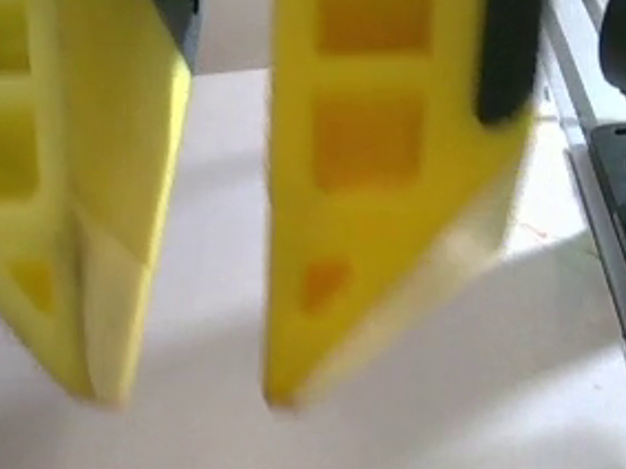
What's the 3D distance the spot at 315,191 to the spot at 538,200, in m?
I'd say 0.397 m.
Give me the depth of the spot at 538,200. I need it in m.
It's 0.467 m away.
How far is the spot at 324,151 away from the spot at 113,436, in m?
approx 0.302 m
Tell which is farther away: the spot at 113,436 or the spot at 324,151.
I think the spot at 113,436.
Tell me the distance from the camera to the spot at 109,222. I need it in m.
Approximately 0.101 m.
